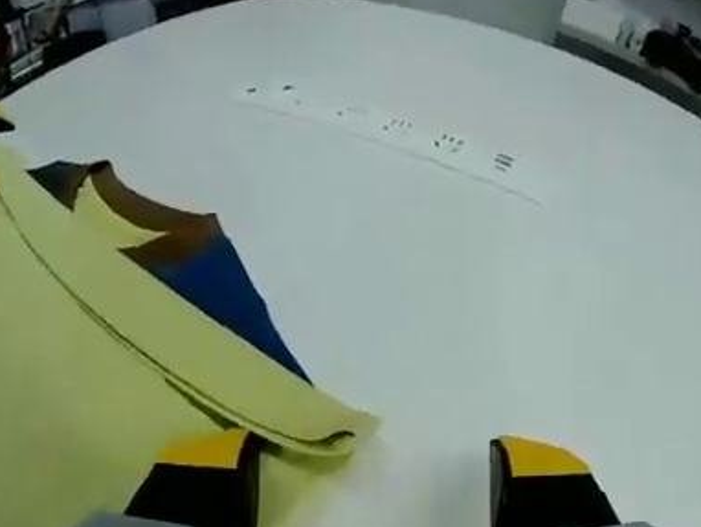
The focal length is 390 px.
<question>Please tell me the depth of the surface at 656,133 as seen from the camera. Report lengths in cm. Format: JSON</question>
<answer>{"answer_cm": 37.4}</answer>
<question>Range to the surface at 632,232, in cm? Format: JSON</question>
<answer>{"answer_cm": 22.1}</answer>
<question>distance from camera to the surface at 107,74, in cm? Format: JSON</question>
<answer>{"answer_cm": 40.2}</answer>
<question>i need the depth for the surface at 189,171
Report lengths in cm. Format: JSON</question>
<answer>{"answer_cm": 23.8}</answer>
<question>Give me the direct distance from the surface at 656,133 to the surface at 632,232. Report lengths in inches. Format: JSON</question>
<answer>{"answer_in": 11.7}</answer>
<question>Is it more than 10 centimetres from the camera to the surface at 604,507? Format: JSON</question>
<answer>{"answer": false}</answer>
